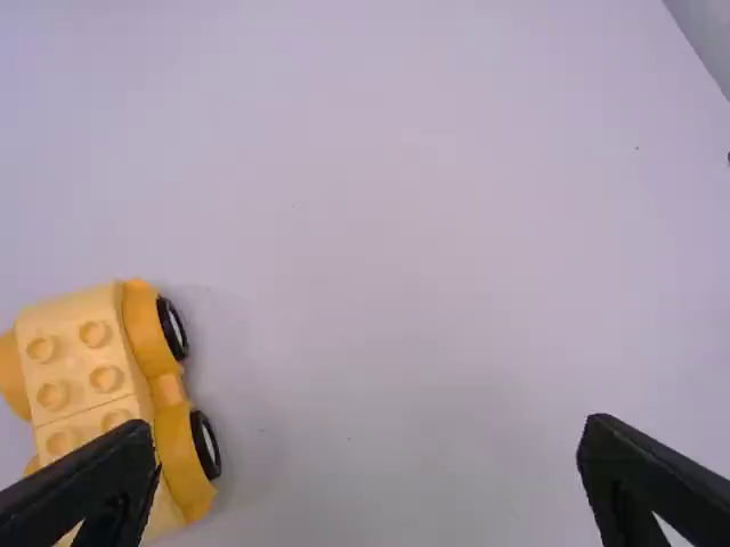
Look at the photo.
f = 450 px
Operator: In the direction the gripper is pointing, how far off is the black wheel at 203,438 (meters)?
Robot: 0.050m
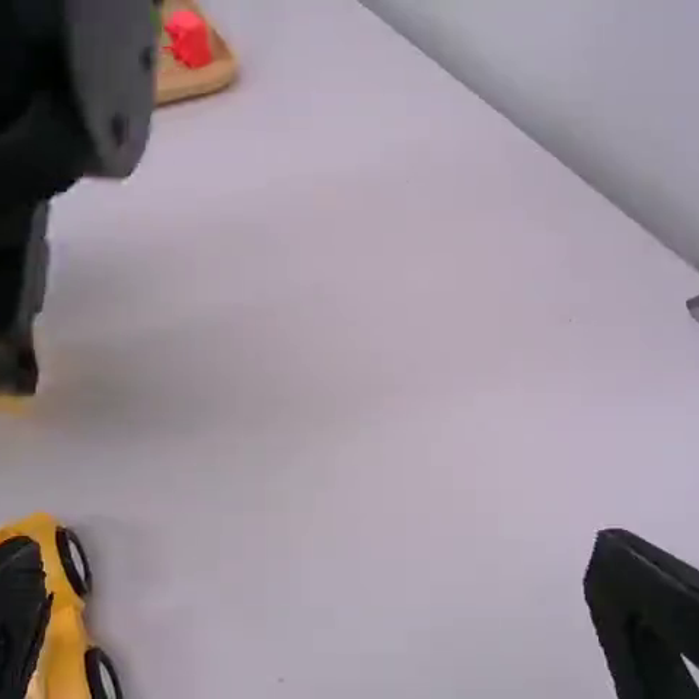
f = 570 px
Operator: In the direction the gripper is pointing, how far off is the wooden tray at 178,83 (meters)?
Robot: 0.422m
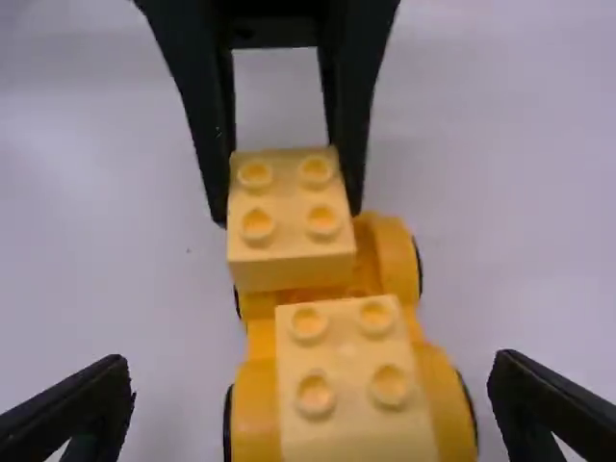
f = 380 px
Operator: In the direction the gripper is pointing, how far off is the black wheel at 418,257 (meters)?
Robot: 0.042m
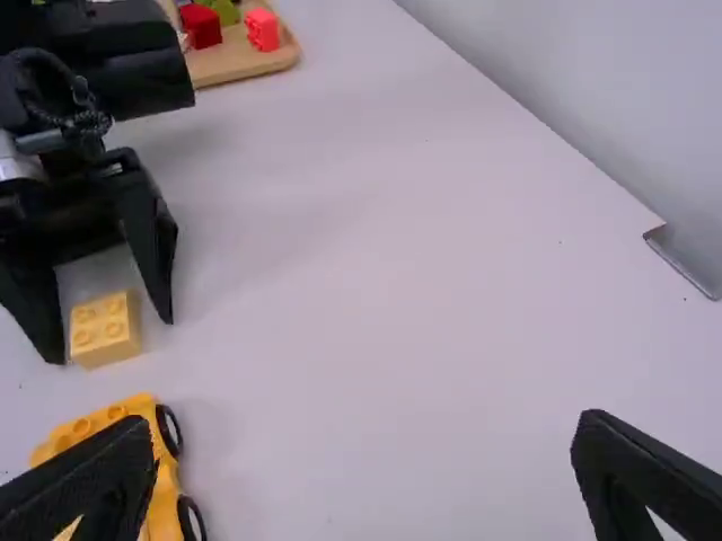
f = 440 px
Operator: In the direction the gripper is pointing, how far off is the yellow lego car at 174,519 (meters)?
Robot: 0.050m
